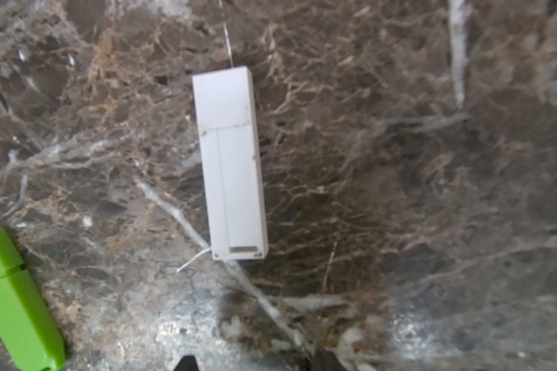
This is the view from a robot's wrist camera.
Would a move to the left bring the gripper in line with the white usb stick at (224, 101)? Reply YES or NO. YES
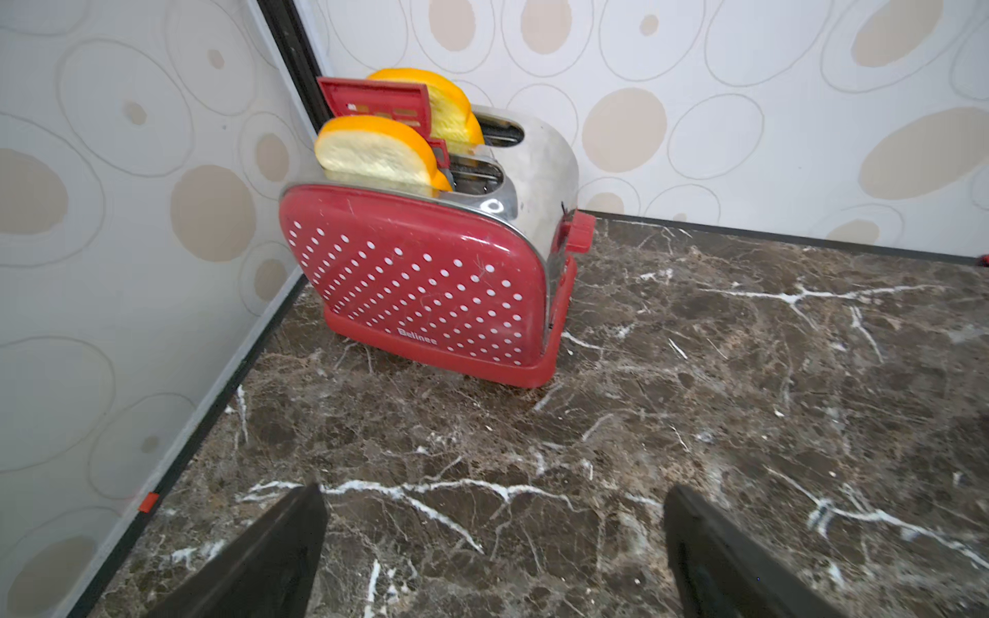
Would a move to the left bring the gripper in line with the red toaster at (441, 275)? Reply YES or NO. YES
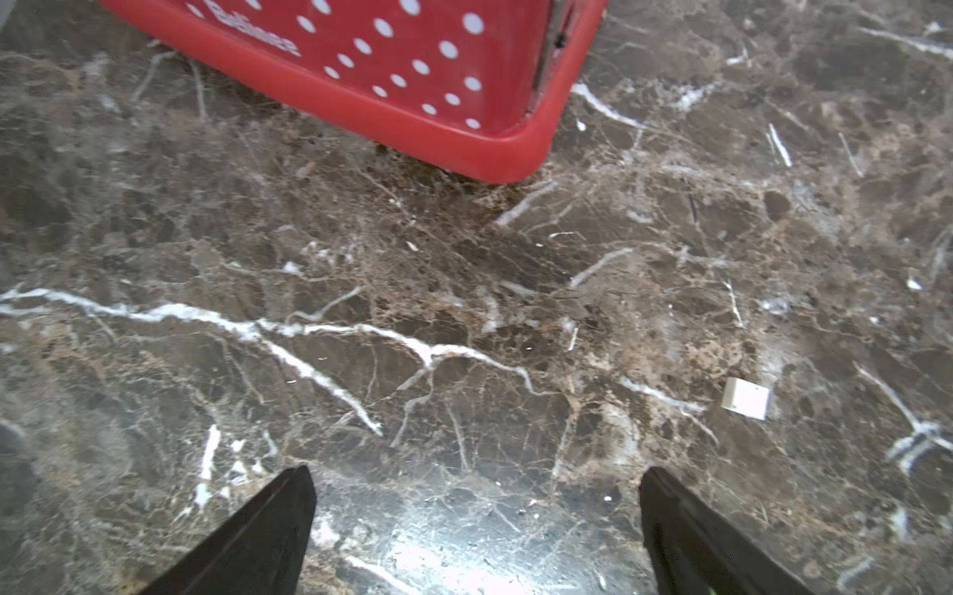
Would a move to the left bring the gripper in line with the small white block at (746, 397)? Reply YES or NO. NO
